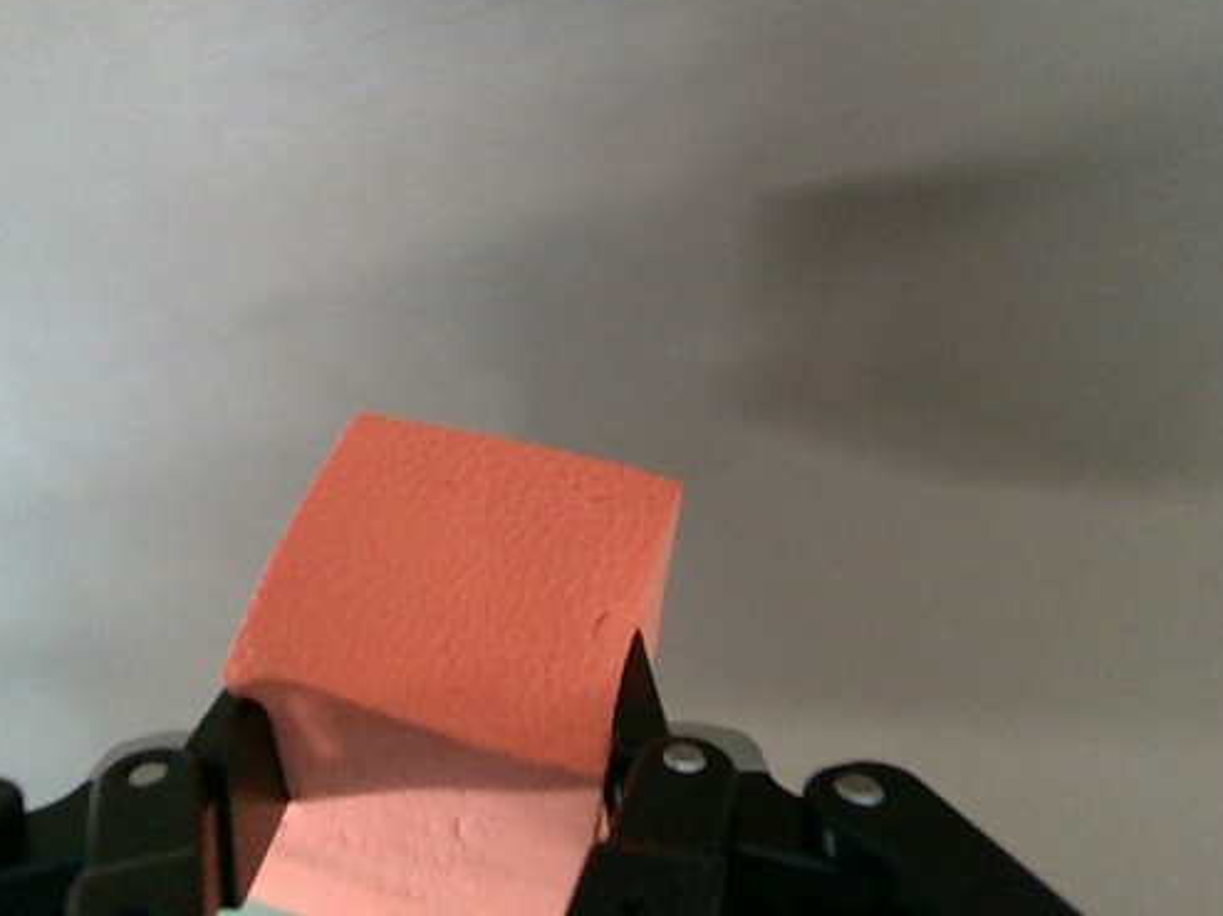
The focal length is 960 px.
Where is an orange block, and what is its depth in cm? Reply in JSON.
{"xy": [459, 587], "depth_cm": 13.7}
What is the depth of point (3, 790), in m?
0.110
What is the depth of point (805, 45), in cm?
20.4
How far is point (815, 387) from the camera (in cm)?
24.5
